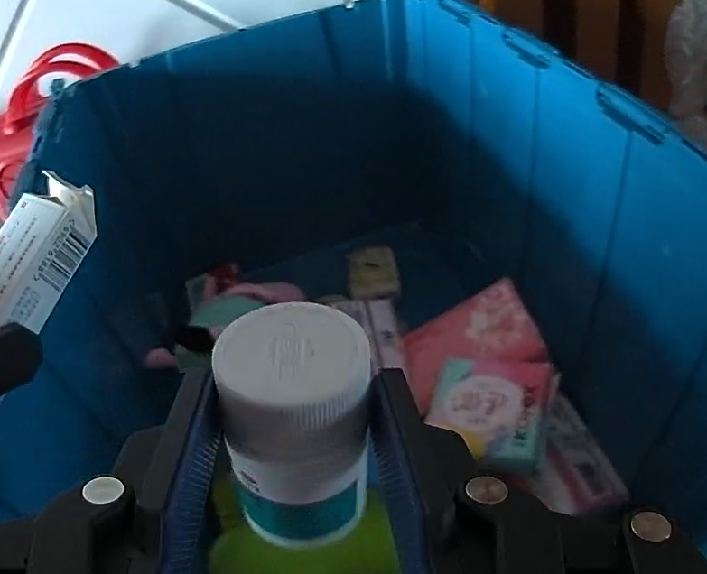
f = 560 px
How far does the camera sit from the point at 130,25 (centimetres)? 69.9 cm.
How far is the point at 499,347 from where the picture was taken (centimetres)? 44.2 cm.
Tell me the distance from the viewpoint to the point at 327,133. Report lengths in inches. 24.2 in.
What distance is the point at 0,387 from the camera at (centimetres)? 13.3 cm.
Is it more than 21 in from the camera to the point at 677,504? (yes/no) No.
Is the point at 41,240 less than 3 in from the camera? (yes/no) No.
